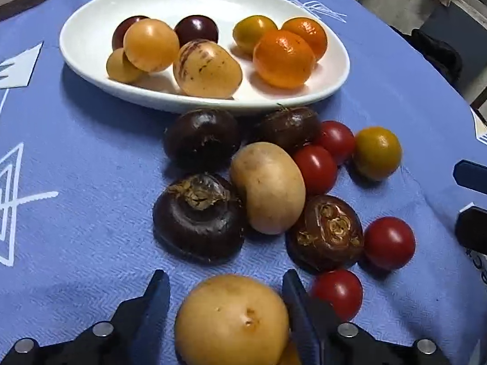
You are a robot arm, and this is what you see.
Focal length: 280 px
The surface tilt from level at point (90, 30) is 44 degrees.
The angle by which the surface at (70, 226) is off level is 0 degrees.
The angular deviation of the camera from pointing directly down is 36 degrees.
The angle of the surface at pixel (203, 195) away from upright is 81 degrees.
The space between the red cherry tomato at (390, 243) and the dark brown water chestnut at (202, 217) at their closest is 3 inches.
